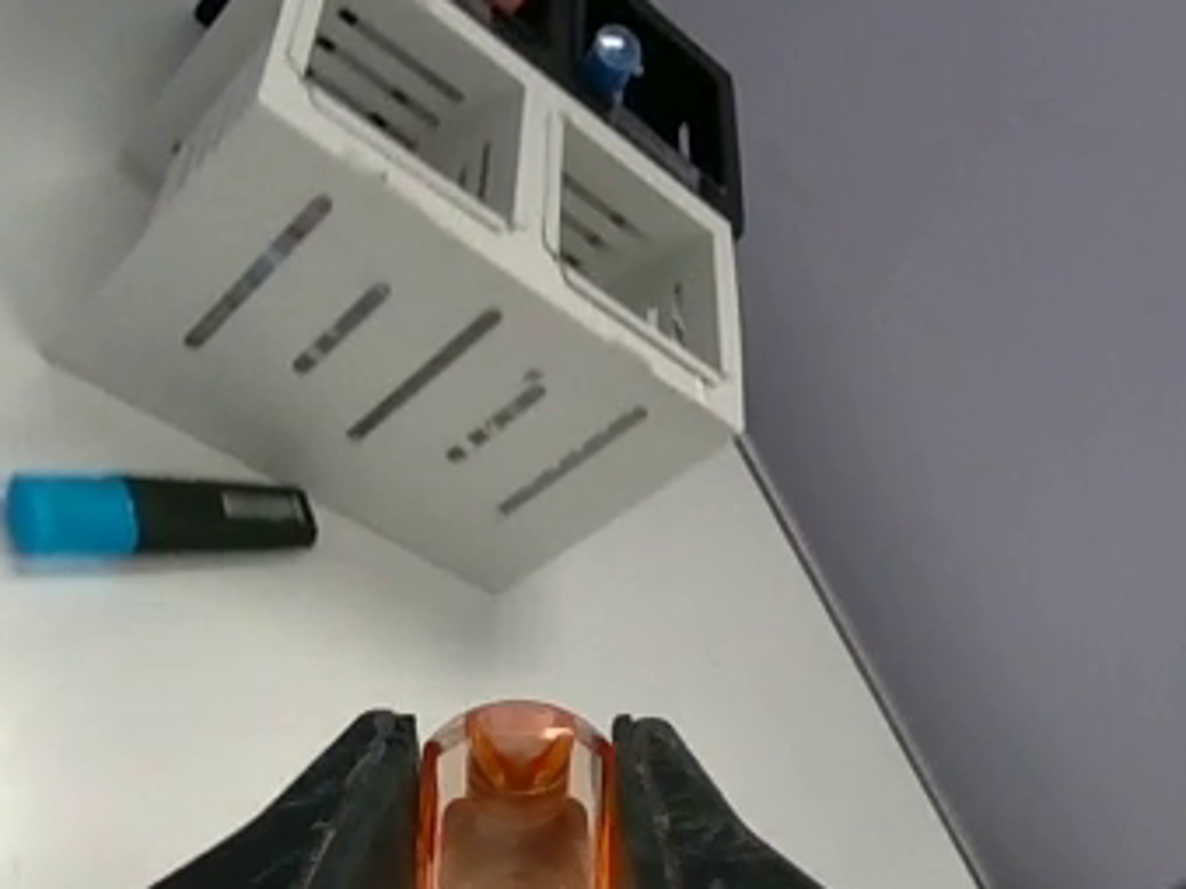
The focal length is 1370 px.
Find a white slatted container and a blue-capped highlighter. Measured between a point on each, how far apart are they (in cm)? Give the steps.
White slatted container: at (414, 292), depth ≈ 40.7 cm
Blue-capped highlighter: at (57, 512), depth ≈ 39.1 cm
Offset across the image ≈ 12.1 cm
Depth offset = 40.7 - 39.1 = 1.6 cm
Total distance = sqrt(offset across the image^2 + depth offset^2) = sqrt(12.1^2 + 1.6^2) = 12.2 cm
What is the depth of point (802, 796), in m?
0.615
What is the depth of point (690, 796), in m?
0.116
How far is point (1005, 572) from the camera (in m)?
0.699
